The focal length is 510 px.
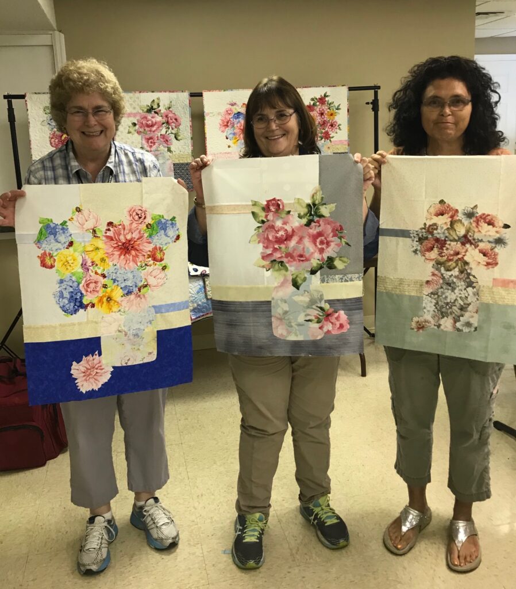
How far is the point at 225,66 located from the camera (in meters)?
3.29

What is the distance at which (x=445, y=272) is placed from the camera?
1413 millimetres

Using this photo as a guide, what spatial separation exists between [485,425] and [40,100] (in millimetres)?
2794

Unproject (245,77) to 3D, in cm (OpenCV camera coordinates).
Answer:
(-8, -141, 334)

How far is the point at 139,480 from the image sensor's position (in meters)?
1.66

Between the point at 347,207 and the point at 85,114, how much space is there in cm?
75

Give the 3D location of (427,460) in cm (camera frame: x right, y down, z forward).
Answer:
(52, 51, 157)

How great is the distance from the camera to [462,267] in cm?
140

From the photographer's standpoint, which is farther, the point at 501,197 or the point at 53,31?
the point at 53,31

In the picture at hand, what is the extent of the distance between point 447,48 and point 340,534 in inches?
132

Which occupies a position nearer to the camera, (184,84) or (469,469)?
(469,469)

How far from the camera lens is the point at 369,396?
2.74 m

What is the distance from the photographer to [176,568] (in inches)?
61.5

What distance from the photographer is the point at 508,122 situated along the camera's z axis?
216 inches

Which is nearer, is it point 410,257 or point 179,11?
point 410,257

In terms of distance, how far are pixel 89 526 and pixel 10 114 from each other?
2334mm

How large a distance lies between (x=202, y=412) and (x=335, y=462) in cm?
79

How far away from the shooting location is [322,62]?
343 centimetres

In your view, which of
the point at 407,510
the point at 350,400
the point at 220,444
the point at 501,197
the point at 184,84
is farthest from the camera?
the point at 184,84

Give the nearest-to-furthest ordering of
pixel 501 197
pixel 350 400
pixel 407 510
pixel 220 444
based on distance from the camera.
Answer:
pixel 501 197, pixel 407 510, pixel 220 444, pixel 350 400

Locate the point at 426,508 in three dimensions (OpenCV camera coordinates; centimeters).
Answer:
(55, 70, 168)

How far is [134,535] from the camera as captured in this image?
5.63 ft

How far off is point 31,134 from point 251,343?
2.25 metres
